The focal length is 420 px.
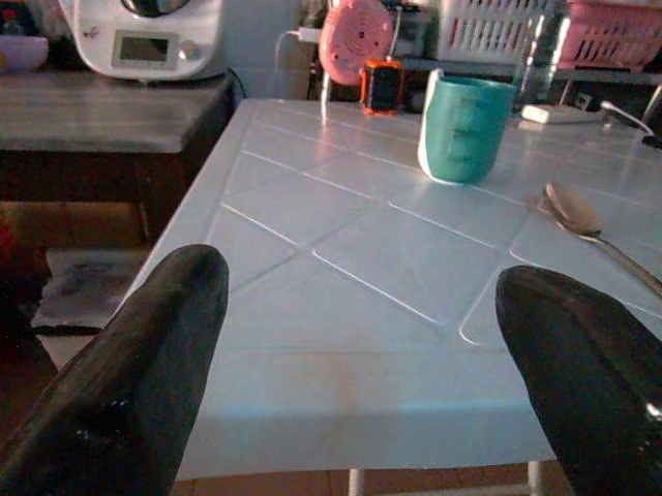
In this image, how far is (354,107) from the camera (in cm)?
75.4

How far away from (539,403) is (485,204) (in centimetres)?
31.0

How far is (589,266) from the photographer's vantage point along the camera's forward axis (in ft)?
0.931

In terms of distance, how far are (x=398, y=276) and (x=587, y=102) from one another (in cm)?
73.2

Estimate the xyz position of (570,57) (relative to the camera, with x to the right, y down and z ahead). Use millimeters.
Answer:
(464, -374, 823)

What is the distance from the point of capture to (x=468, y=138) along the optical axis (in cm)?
37.3

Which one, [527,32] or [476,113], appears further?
[527,32]

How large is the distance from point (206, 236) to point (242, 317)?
0.094 metres

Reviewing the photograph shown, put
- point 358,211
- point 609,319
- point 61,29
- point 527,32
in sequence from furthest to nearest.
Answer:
1. point 61,29
2. point 527,32
3. point 358,211
4. point 609,319

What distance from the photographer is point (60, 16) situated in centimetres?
94.5

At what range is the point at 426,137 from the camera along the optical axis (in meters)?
0.398

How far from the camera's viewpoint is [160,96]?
2.422ft

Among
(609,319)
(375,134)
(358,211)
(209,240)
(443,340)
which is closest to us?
(609,319)

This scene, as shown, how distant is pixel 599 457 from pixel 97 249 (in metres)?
1.131

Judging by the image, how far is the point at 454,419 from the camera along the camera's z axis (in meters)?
0.172

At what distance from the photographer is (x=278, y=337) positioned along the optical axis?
200 mm

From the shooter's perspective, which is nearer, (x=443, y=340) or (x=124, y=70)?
(x=443, y=340)

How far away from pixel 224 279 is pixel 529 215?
0.321 metres

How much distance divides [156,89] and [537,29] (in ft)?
2.319

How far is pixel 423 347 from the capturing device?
201 millimetres

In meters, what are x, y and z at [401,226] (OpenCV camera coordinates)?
(0.050, -0.015, 0.318)

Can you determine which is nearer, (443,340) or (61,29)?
(443,340)

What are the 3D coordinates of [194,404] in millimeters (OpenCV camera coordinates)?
(-27, 31, 81)
